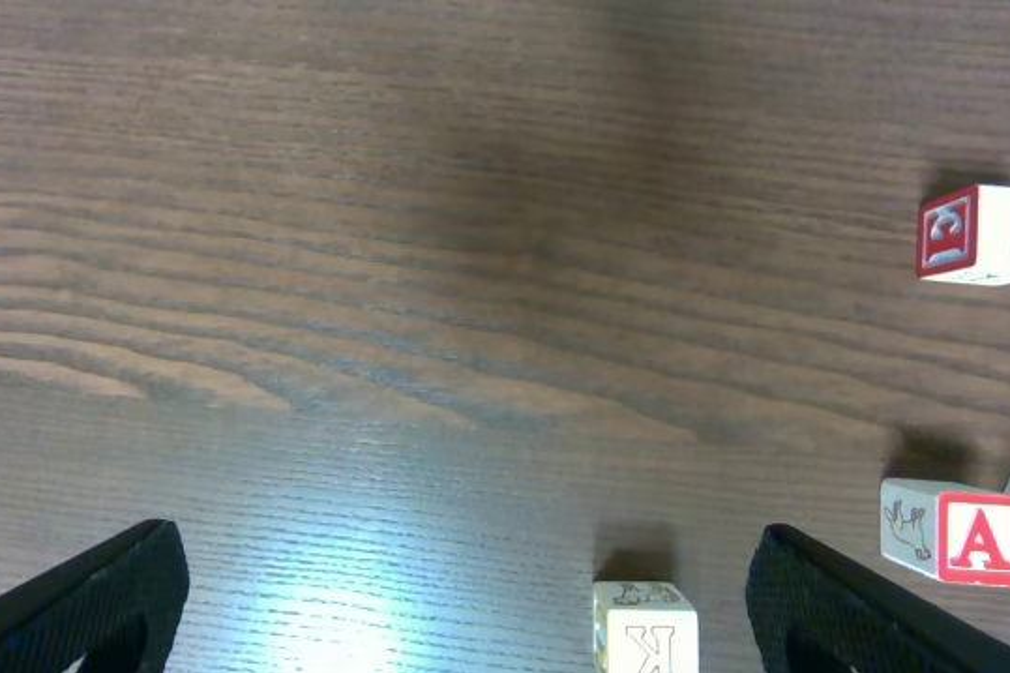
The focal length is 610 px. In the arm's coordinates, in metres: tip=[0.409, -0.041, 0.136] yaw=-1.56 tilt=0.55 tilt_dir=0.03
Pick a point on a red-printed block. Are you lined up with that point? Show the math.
Red-printed block: at (984, 518)
Where the gripper would land: (463, 460)
Offset right in the image ~ 0.175 m
Offset up in the image ~ -0.014 m
Image right, in the arm's axes = (cos(yaw), sin(yaw)) = (cos(-1.56), sin(-1.56)) = (0.011, -1.000)
Image up, in the arm's axes = (-sin(yaw), cos(yaw)) = (1.000, 0.011)
Move = offset right * image right + offset up * image up = 0.175 * (0.011, -1.000) + (-0.014) * (1.000, 0.011) = (-0.012, -0.175) m
New position = tip + move = (0.409, -0.041) + (-0.012, -0.175) = (0.397, -0.216) m
Length of the move = sqrt((-0.012)**2 + (-0.175)**2) = 0.175 m
Lined up (within 0.02 m)? 0.175 >= 0.02, so no
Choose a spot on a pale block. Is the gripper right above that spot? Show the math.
Pale block: at (647, 619)
Where the gripper would land: (463, 460)
Offset right in the image ~ 0.062 m
Offset up in the image ~ -0.049 m
Image right, in the arm's axes = (cos(yaw), sin(yaw)) = (cos(-1.56), sin(-1.56)) = (0.011, -1.000)
Image up, in the arm's axes = (-sin(yaw), cos(yaw)) = (1.000, 0.011)
Move = offset right * image right + offset up * image up = 0.062 * (0.011, -1.000) + (-0.049) * (1.000, 0.011) = (-0.048, -0.063) m
New position = tip + move = (0.409, -0.041) + (-0.048, -0.063) = (0.361, -0.104) m
Length of the move = sqrt((-0.048)**2 + (-0.063)**2) = 0.079 m
Lined up (within 0.02 m)? 0.079 >= 0.02, so no
